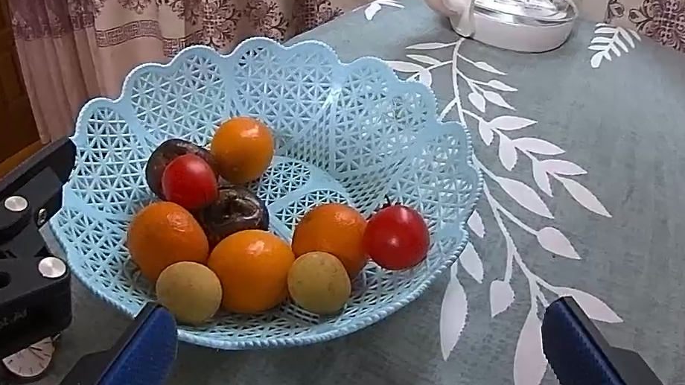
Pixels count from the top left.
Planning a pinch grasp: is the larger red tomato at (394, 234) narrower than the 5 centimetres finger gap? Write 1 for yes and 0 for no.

1

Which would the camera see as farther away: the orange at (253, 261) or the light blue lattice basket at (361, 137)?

The light blue lattice basket

